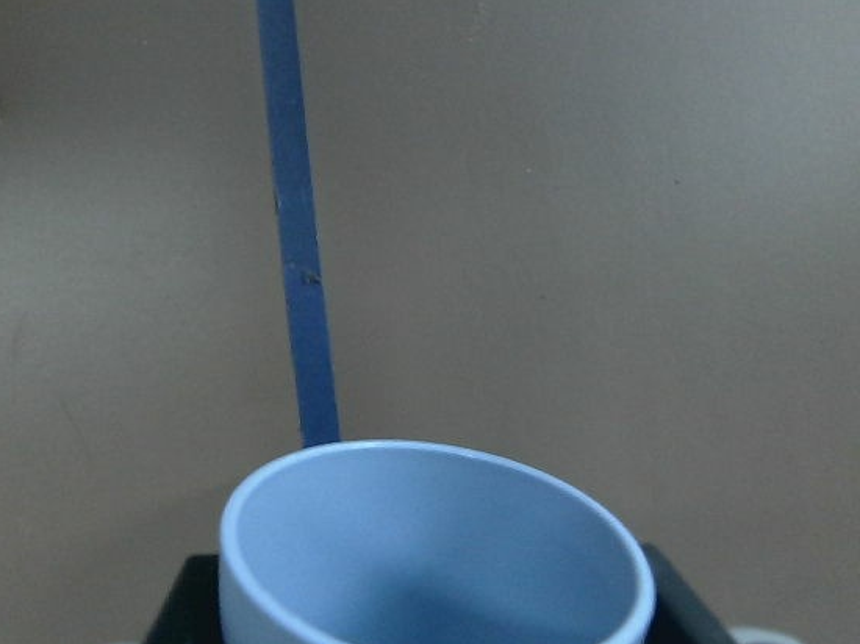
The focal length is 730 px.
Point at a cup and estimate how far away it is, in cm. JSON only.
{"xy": [385, 561], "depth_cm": 17.1}
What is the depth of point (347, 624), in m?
0.167
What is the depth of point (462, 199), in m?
0.198
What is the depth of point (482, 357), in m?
0.197
